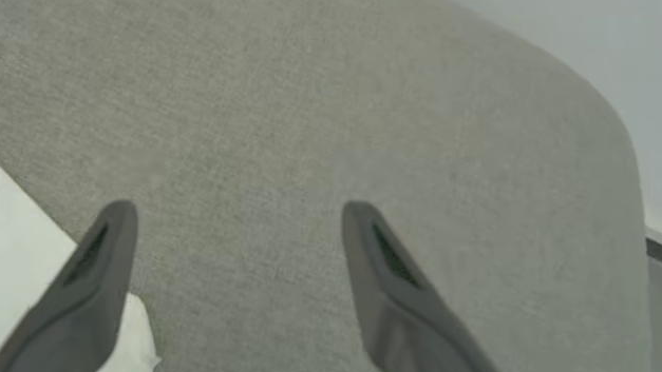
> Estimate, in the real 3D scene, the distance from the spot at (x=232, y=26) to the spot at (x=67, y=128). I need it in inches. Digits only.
4.4
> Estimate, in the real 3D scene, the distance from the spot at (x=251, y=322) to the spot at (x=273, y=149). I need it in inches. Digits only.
3.5
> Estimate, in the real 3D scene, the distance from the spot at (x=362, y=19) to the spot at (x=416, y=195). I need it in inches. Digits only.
4.7
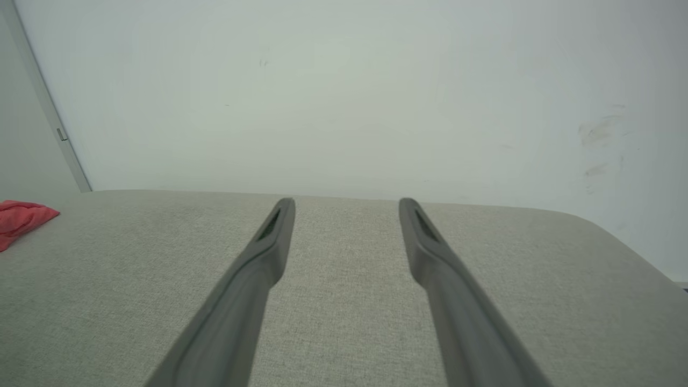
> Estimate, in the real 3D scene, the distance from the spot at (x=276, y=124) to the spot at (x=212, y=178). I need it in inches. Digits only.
10.0
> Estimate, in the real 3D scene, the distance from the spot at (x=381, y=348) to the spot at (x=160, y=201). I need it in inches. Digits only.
19.5
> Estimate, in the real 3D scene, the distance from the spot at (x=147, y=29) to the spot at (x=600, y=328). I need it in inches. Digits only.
37.2
